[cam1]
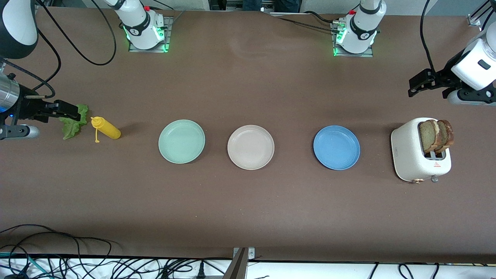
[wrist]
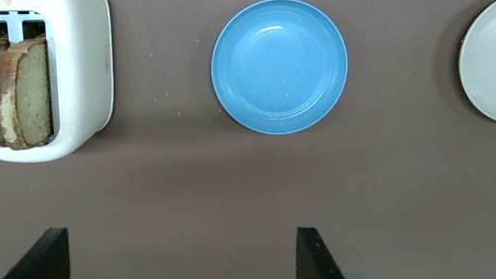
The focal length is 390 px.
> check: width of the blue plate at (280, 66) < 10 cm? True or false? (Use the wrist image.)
false
